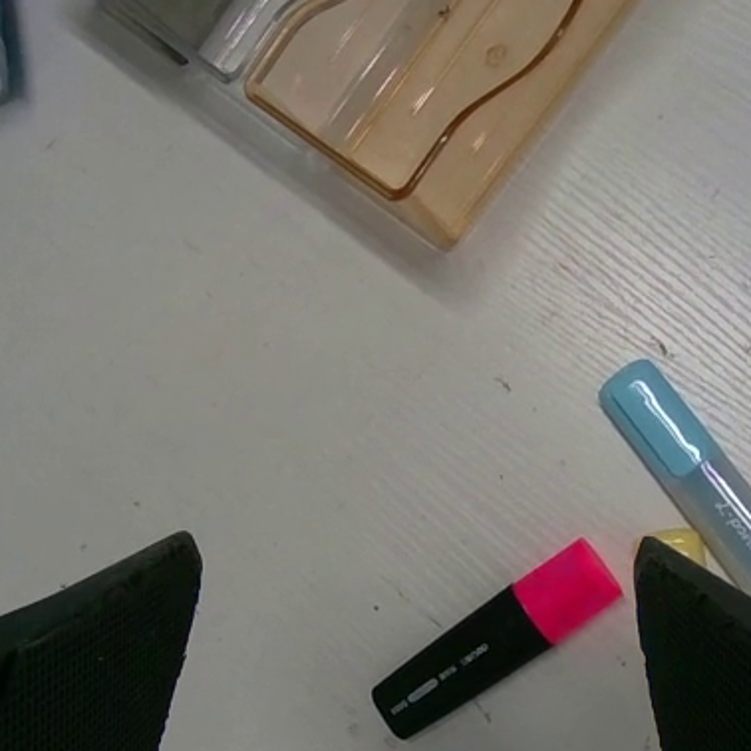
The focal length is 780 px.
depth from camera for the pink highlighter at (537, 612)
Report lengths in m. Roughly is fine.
approximately 0.28 metres
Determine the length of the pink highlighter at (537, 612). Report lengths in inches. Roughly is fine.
approximately 4 inches
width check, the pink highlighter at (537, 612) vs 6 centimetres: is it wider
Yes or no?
no
